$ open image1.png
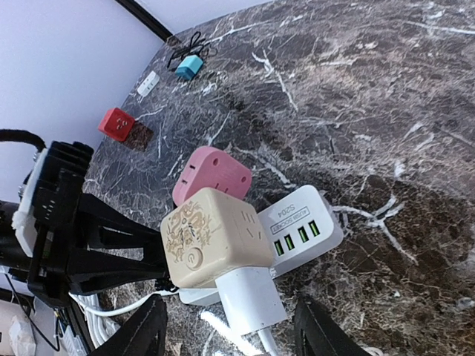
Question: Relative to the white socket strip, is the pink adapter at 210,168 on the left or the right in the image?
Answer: Left.

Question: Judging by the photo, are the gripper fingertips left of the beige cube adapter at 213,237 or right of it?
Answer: Right.

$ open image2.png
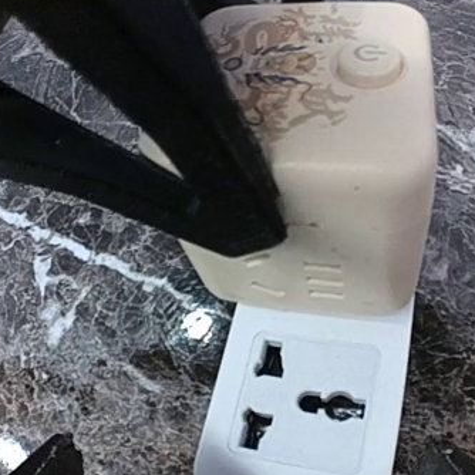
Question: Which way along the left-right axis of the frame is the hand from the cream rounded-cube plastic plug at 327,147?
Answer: Left.

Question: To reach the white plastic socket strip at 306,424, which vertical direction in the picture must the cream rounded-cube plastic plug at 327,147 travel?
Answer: Down.

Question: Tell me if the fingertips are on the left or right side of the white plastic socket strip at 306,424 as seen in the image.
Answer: Left.

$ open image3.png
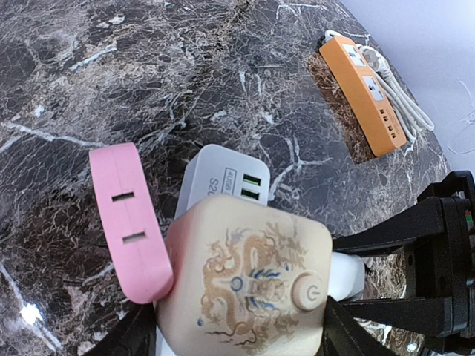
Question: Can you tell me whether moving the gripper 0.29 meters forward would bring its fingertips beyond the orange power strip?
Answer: Yep.

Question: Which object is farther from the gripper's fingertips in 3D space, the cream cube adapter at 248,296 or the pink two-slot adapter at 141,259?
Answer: The pink two-slot adapter.

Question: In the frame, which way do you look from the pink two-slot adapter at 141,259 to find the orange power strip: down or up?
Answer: Up.

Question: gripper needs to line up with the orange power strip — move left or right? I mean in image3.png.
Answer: Right.

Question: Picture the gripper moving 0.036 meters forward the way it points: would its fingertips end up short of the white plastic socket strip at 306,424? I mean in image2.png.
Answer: Nope.

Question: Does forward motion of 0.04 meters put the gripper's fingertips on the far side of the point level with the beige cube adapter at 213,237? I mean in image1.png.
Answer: Nope.

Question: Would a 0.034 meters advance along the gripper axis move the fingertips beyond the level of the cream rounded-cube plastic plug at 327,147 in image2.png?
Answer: Yep.

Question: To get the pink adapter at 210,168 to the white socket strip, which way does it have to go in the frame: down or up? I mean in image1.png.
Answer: Down.

